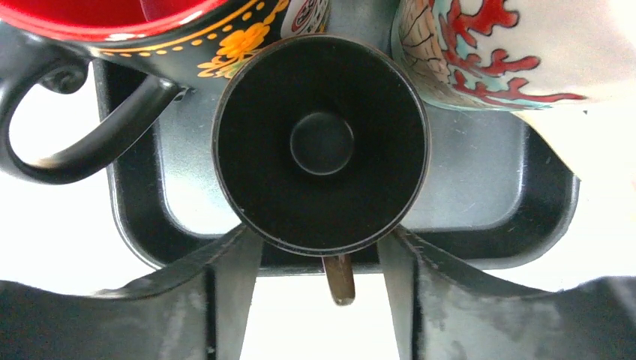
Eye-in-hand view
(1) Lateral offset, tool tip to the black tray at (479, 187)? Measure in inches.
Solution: 3.7 inches right
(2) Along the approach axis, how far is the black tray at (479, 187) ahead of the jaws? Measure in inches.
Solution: About 1.5 inches
